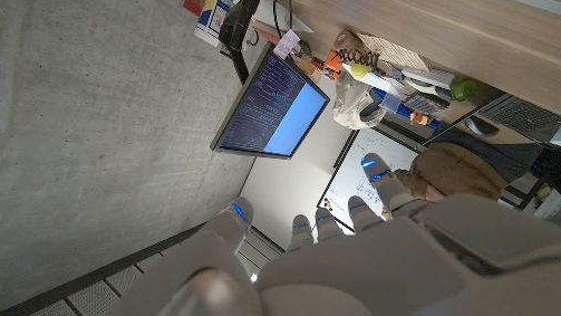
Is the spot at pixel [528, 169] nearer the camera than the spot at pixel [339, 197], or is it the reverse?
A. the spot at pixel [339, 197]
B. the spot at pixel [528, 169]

B

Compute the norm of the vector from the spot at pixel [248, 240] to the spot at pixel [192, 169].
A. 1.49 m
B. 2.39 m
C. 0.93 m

C

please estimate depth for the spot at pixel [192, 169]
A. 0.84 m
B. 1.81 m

B

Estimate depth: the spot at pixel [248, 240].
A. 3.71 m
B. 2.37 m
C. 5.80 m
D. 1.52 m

B

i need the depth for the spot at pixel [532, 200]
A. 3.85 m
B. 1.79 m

B

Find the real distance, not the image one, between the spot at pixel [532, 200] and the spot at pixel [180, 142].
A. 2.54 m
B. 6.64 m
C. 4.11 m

A

